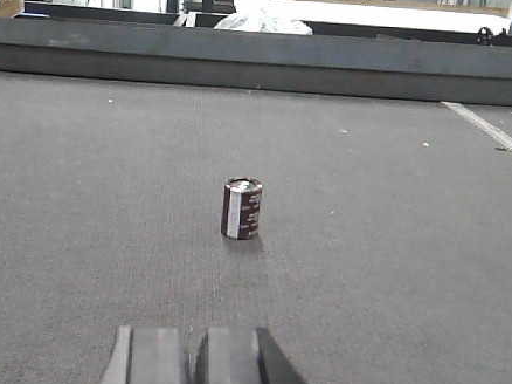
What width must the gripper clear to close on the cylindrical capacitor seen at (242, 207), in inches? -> 1.2
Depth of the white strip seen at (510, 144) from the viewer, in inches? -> 27.8
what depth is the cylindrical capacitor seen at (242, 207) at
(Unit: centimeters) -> 44.8
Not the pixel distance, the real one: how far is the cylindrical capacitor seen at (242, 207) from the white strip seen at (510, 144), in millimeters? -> 439
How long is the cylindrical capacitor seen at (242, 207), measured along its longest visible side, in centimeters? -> 5.0
